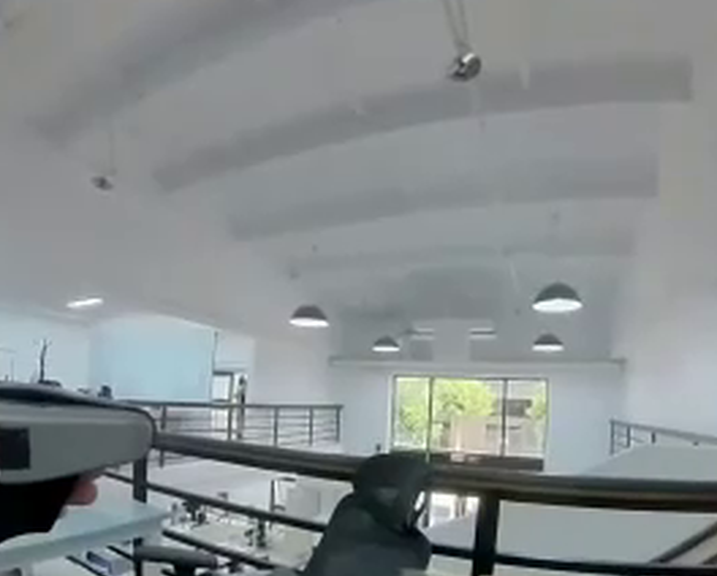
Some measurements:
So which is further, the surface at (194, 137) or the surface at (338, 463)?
surface at (194, 137)
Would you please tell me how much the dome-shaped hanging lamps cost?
I'm sorry, but I can't tell the lamps' price from the photo.
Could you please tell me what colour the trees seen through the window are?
Bright green.
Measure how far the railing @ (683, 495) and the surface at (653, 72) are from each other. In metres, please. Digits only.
3.44
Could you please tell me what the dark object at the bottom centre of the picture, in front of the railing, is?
It looks like the back and headrest of an office chair.
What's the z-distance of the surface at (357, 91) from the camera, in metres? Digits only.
3.41
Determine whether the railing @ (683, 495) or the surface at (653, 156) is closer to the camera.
railing @ (683, 495)
